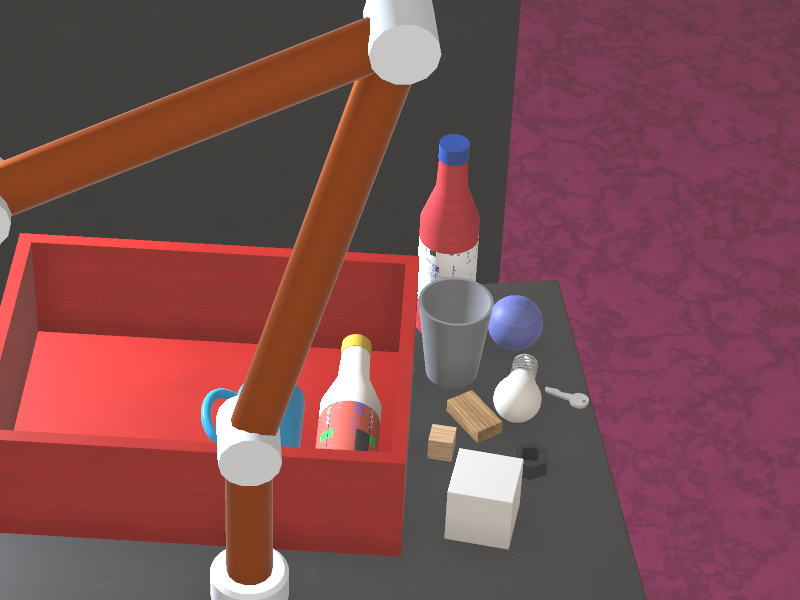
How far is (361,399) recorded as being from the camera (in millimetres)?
2382

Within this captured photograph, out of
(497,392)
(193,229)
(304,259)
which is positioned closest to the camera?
(304,259)

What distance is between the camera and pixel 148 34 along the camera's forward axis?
2.78m

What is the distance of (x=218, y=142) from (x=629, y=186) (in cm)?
126.6

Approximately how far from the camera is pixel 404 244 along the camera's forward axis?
3.03 meters

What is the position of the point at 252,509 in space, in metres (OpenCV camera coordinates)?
(-0.129, 0.184, 2.164)

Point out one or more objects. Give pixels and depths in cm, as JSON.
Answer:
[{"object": "cup", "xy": [454, 329], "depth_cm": 242.6}, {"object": "nut", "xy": [533, 455], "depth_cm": 240.9}]

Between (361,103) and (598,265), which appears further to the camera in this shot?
(598,265)

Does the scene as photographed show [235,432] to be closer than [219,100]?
No

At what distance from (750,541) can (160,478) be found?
4.438 feet

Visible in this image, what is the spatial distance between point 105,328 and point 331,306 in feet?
0.77

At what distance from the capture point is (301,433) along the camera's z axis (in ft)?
7.80

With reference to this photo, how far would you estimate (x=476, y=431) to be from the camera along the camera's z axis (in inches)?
95.34

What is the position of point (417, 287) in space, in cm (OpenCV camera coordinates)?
(1.7, -1.2, 243.2)

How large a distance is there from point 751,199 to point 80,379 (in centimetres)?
178.0

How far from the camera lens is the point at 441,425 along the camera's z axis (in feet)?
7.91

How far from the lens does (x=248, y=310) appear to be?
2.50 metres

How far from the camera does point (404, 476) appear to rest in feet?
7.35
